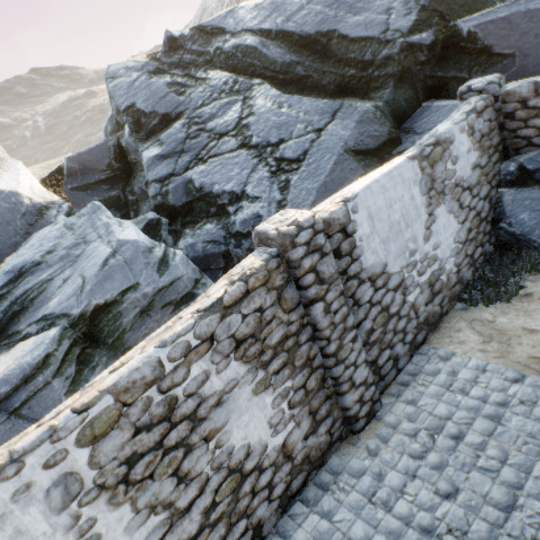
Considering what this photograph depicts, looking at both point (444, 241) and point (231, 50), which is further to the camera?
point (231, 50)

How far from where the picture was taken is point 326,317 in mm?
5605

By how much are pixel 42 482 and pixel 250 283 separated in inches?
106

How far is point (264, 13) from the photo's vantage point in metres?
12.7

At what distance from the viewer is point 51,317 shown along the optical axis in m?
7.48

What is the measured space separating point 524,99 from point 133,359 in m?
8.35

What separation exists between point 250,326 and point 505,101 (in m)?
7.03

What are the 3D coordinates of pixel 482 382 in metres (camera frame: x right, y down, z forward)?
(2.96, 1.54, 6.49)

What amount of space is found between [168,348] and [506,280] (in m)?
6.44

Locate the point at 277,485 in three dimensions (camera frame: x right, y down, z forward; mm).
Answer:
(59, 2633, 5600)

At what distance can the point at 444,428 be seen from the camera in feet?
19.9

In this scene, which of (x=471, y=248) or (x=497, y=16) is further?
(x=497, y=16)

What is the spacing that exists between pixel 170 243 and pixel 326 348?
663cm

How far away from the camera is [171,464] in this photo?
4.50 meters

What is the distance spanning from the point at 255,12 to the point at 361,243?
35.2ft

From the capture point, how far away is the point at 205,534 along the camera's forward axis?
4905 millimetres

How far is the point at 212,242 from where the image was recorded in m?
9.54

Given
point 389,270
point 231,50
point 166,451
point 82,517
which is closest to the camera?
point 82,517

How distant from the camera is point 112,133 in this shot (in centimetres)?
1674

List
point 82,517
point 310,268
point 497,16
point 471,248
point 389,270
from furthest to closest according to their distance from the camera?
1. point 497,16
2. point 471,248
3. point 389,270
4. point 310,268
5. point 82,517

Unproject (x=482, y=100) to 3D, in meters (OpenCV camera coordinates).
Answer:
(4.01, -3.27, 8.11)

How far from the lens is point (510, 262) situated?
8.54 metres

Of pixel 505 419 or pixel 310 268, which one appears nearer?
pixel 310 268
